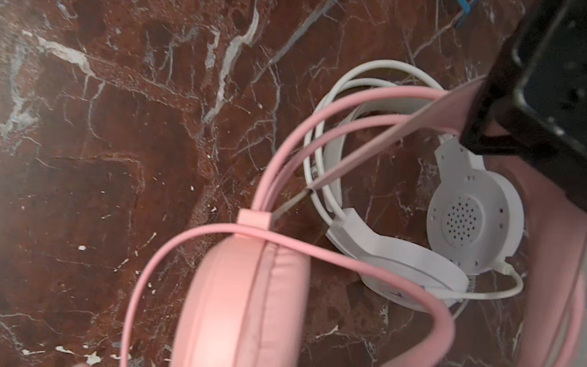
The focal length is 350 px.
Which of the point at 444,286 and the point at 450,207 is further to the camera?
the point at 450,207

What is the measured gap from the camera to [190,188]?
298 mm

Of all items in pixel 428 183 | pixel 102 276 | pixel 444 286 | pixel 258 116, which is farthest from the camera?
pixel 428 183

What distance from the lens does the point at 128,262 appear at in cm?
26.9

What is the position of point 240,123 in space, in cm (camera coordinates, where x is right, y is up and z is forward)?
(-5.1, 5.1, 32.5)

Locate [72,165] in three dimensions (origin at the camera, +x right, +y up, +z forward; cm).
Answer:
(-17.3, 1.3, 26.0)

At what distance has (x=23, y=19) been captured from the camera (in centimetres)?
25.6

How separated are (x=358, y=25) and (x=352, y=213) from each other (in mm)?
201

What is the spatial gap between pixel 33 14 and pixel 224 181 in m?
0.186

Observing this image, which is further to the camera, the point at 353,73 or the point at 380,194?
the point at 380,194

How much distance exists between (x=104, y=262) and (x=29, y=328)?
6.8 cm

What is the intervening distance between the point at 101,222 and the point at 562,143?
0.282 metres

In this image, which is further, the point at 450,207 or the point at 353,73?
the point at 450,207

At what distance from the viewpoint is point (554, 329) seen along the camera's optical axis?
0.166 m

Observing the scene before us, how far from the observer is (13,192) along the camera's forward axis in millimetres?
240

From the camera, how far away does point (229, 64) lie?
326 millimetres

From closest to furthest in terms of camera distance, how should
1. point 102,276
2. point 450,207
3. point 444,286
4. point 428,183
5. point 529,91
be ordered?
point 529,91, point 102,276, point 444,286, point 450,207, point 428,183

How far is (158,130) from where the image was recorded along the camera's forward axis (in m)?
0.291

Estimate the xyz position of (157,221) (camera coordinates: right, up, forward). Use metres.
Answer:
(-0.116, -0.031, 0.283)

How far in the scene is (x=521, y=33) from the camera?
0.149 metres

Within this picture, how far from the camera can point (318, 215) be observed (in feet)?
1.158

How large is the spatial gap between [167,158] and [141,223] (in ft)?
0.184
